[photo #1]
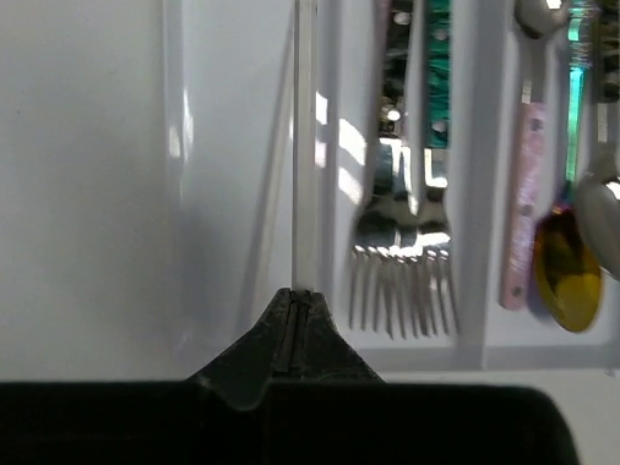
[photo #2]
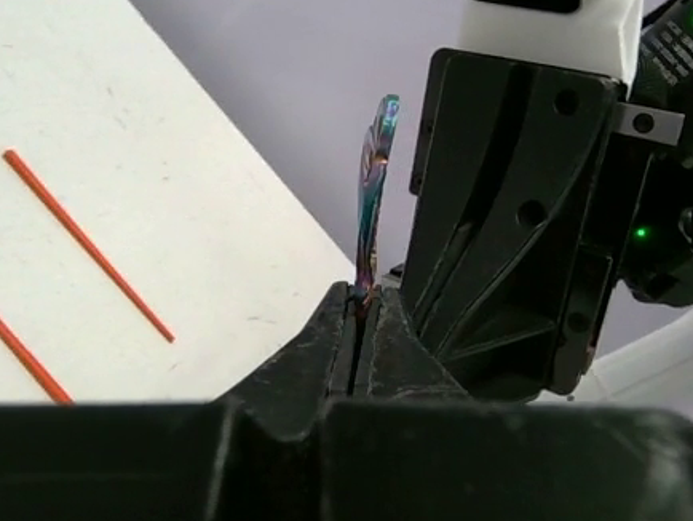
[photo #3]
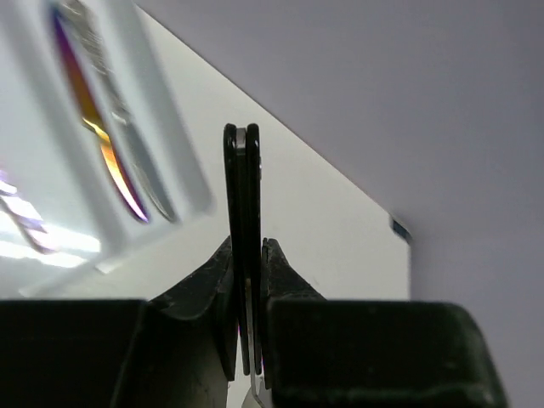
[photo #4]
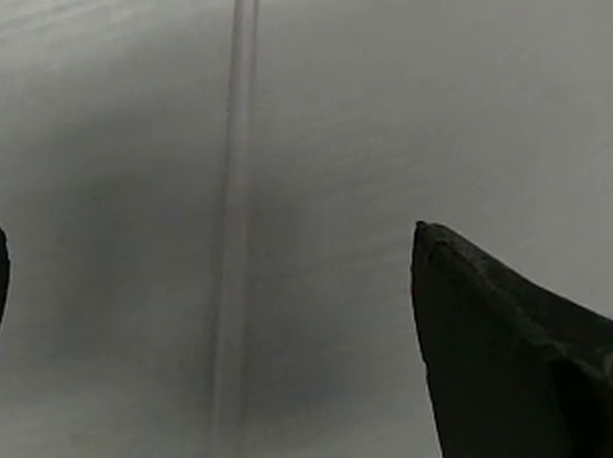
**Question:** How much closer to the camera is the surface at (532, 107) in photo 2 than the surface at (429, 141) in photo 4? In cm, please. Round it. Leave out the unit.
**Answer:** 6

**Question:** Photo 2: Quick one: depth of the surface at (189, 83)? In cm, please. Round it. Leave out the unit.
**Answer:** 76

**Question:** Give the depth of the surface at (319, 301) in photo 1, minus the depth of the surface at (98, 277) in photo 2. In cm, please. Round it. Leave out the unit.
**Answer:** -35

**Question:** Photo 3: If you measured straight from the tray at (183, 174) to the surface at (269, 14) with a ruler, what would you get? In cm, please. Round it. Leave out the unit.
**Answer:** 19

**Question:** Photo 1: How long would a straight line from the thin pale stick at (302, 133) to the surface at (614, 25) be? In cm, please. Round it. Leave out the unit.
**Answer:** 18

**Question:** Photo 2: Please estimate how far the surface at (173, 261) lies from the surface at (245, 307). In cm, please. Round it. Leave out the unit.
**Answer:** 8

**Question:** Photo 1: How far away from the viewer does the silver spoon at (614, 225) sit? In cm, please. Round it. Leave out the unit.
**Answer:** 26

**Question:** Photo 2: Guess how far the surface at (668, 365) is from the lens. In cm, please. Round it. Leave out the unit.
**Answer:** 48

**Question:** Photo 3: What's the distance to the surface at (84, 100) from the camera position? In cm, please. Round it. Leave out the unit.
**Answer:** 30

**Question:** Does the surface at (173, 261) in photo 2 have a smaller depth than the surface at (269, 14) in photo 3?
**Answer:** no

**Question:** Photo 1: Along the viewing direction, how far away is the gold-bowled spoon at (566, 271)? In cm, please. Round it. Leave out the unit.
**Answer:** 26

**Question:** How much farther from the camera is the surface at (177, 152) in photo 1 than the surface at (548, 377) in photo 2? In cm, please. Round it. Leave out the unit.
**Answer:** 6

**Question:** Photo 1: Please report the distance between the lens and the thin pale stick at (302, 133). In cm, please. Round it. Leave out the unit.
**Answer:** 26

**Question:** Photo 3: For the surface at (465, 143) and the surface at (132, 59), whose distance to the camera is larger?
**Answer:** surface at (465, 143)

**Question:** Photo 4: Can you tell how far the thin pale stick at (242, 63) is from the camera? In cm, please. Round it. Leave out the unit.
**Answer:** 22

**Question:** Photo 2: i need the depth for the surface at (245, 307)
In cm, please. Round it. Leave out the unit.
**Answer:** 59

